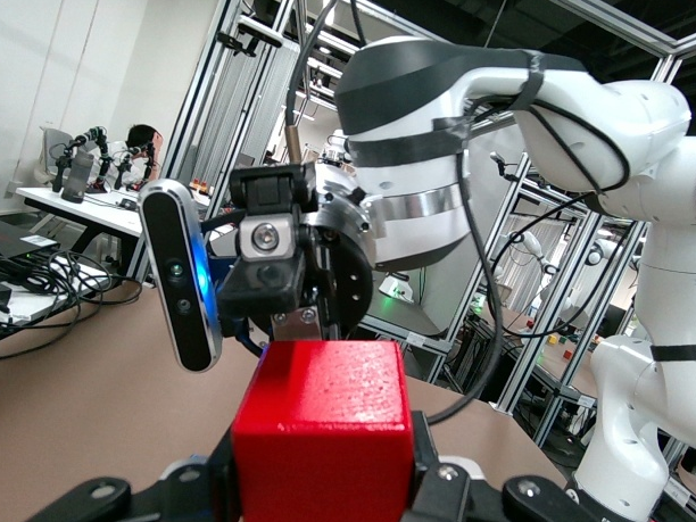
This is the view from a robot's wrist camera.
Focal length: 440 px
what's the gap in depth from the red block at 324,433 to pixel 653,507
In centimeters, please. Answer in a sentence.
Answer:
I'd say 54.5 cm.
Now determine: pixel 494,408 or pixel 287,187, which is farther from the camera? Answer in a sentence.
Answer:
My answer is pixel 494,408.
i need the depth for pixel 667,355
In centimeters, please. Answer in a sentence.
Answer:
It's 58.8 cm away.
please estimate depth for pixel 138,408
In centimeters, please. Tell me briefly.
Answer:
Around 70.4 cm.
what is distance of pixel 420,74 to the camera
In centimeters, please. Tell me briefly.
Answer:
Maybe 34.8 cm.
